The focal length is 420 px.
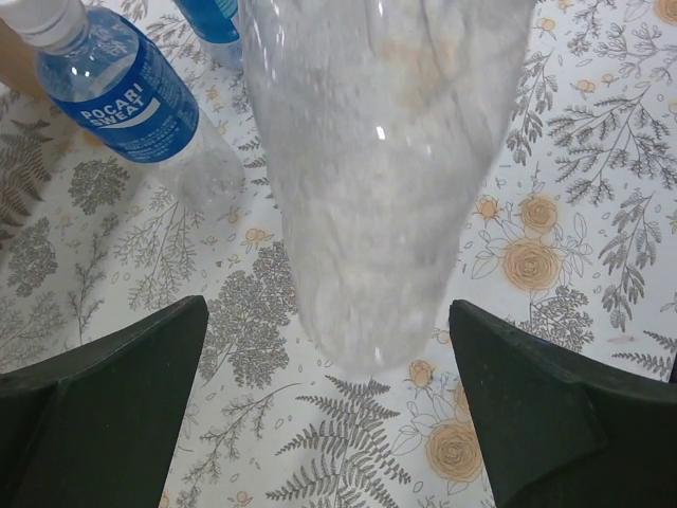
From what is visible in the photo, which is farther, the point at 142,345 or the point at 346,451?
the point at 346,451

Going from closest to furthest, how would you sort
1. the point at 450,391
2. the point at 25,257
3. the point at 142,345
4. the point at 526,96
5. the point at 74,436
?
the point at 74,436, the point at 142,345, the point at 450,391, the point at 526,96, the point at 25,257

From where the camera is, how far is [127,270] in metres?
0.366

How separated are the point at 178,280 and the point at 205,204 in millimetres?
70

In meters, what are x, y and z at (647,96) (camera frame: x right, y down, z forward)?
(0.256, -0.130, 0.330)

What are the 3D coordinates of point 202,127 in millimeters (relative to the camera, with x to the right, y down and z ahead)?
(-87, -89, 283)

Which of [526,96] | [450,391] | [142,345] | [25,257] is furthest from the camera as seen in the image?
[25,257]

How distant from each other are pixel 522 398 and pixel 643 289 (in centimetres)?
27.1

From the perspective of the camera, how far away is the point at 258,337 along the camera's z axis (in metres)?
0.333

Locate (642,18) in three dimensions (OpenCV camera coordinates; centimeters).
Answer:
(26.3, -20.2, 34.7)

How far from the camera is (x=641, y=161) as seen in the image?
0.318m

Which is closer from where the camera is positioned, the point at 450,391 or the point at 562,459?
the point at 562,459

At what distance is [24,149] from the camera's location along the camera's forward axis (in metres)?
0.418

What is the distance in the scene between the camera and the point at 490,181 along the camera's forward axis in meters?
0.333

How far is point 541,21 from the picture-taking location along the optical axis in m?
0.361

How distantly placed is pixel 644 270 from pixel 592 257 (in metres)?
0.035

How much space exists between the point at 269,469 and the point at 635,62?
436mm

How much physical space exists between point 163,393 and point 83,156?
377 mm

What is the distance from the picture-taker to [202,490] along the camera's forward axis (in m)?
0.311

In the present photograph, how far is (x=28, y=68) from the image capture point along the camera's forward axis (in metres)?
0.389

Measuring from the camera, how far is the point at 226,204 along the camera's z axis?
366 millimetres
